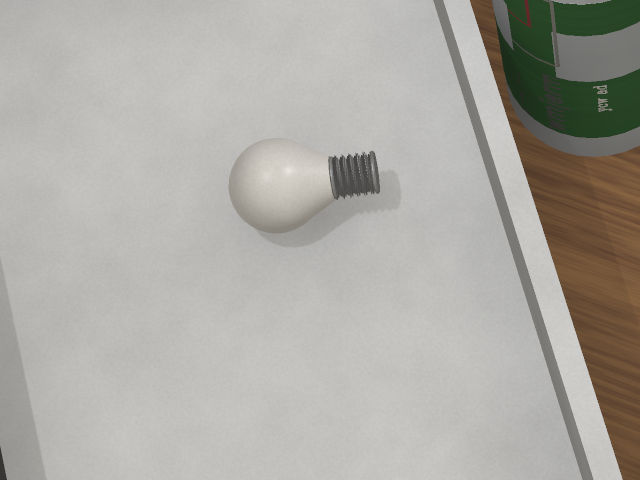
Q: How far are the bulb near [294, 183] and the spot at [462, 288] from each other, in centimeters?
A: 6.1 cm.
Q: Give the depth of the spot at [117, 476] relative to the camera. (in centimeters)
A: 63.4 cm.
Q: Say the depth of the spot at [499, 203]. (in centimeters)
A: 62.2 cm.
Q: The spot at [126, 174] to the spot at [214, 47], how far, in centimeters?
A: 5.2 cm.
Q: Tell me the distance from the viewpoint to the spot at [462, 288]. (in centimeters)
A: 63.9 cm.
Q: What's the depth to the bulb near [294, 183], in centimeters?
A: 63.0 cm.
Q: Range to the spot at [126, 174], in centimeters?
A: 67.0 cm.
